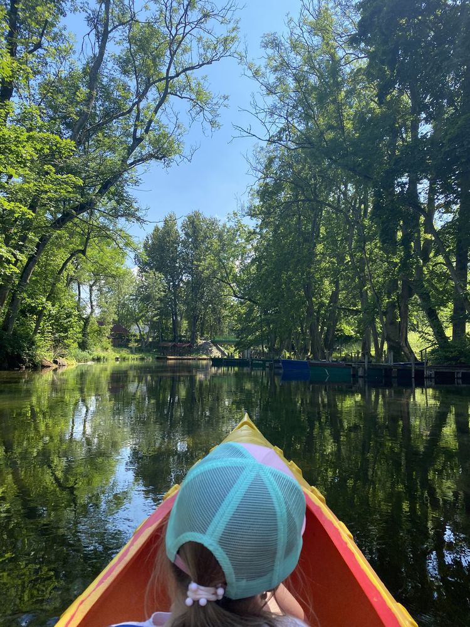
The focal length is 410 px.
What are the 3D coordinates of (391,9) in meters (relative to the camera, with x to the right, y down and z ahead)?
(5.43, -10.56, 14.35)

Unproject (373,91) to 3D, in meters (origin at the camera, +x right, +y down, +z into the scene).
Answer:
(7.08, -11.35, 21.19)

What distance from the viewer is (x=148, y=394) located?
14906 millimetres

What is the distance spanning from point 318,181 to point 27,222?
15909mm

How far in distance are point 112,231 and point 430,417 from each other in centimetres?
1500

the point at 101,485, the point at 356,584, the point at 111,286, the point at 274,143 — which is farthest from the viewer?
the point at 111,286

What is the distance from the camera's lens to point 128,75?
19938 mm

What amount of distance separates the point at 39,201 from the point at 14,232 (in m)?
2.50

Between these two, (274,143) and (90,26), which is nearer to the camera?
(90,26)

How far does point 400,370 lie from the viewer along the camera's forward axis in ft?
69.7

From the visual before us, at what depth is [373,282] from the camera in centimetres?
2381

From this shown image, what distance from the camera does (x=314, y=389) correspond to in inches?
719

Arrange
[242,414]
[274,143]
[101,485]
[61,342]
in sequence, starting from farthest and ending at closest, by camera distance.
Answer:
[61,342]
[274,143]
[242,414]
[101,485]

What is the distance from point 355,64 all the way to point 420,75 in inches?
358

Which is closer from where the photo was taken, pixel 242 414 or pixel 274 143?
pixel 242 414

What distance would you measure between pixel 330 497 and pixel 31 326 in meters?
23.8

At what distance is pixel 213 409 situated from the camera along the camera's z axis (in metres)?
11.9

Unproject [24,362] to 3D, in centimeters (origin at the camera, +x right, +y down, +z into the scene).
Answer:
(-1176, 275, 2312)

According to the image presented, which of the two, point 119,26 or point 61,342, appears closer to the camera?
point 119,26

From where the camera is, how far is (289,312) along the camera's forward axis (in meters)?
30.2

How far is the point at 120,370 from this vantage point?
28.5 meters

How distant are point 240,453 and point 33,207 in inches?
718

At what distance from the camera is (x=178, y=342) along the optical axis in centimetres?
6366
